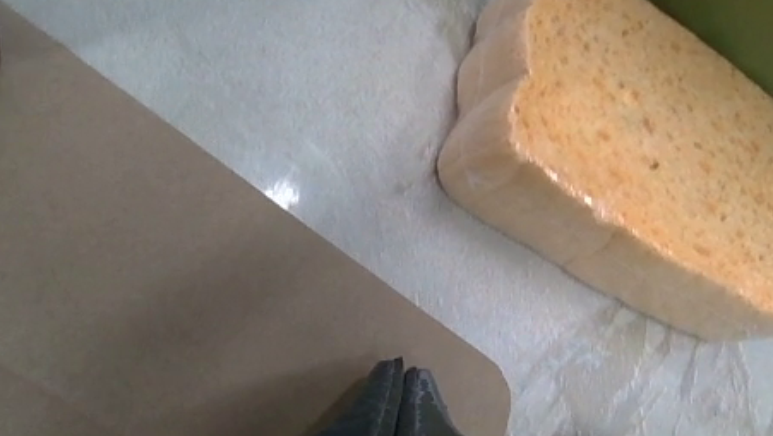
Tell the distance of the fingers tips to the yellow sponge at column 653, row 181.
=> 7.9 centimeters
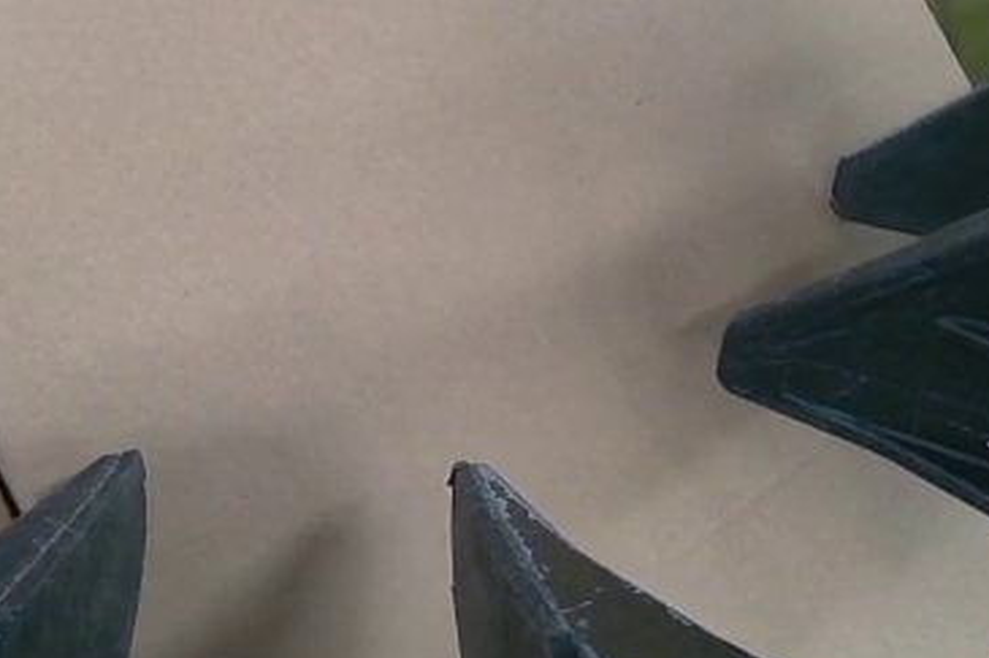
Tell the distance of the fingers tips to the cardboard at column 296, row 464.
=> 1.9 centimeters
